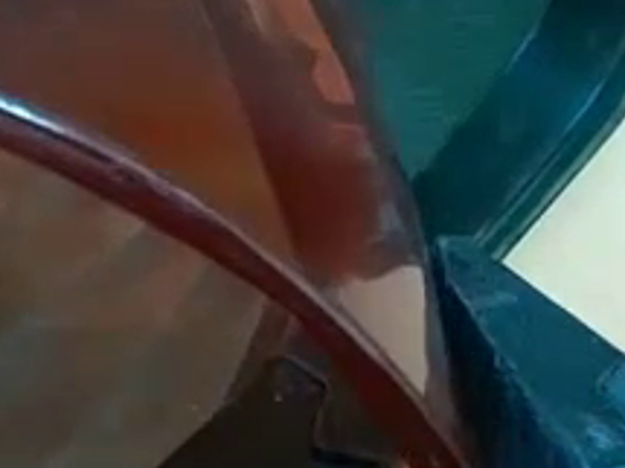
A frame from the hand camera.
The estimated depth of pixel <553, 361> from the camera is 0.075 metres.
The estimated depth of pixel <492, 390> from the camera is 0.078 metres.
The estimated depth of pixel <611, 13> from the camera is 0.211 metres.
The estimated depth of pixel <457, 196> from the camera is 0.230 metres.
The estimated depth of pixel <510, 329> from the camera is 0.080 metres.
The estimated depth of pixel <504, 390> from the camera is 0.075 metres.
